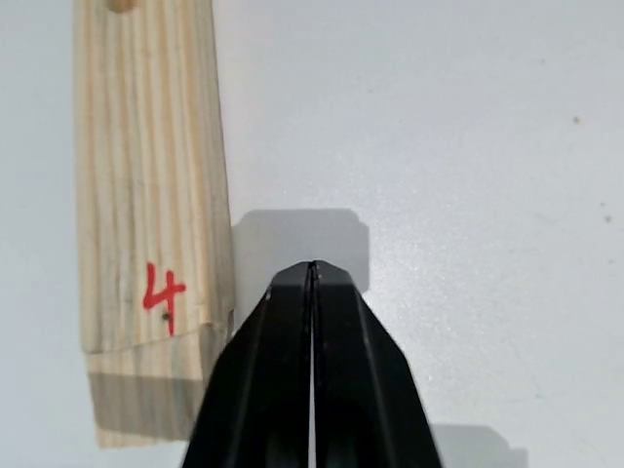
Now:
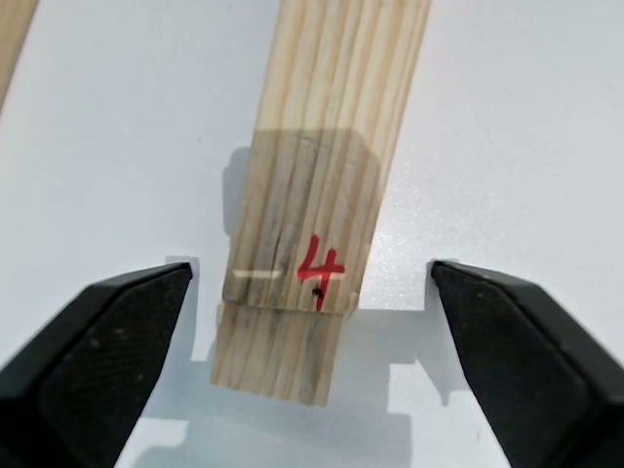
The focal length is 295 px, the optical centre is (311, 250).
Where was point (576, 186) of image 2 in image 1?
[397, 172]
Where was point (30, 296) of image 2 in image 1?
out of view
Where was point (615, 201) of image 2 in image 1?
[438, 177]
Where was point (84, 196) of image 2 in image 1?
out of view
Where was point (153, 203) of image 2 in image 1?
[24, 270]
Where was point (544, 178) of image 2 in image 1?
[366, 172]
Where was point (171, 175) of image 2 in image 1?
[37, 241]
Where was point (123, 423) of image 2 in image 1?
on the gripper
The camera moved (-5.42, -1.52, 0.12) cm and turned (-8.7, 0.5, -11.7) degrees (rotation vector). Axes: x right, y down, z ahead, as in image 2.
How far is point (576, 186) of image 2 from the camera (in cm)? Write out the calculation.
Same point in image 1: (397, 172)
Lens distortion: small
Without the rotation = (397, 172) rotated by (8.7, -0.5, 11.7) degrees = (418, 143)
Disparity in x = 418 − 576 = -158 px
Pixels from centre = 418 − 311 = 107 px
Depth = (focal length × move right − pixels from centre × move ahead) / disparity = (295 × (-5.42) − 107 × 0.12) / (-158) = (-1598.9 − 12.84) / (-158) = -1611.74 / (-158) = 10.2 cm
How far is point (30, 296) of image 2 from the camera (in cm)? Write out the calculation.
Same point in image 1: out of view, so can't triangulate
Estimated depth ≈ 12.3 cm
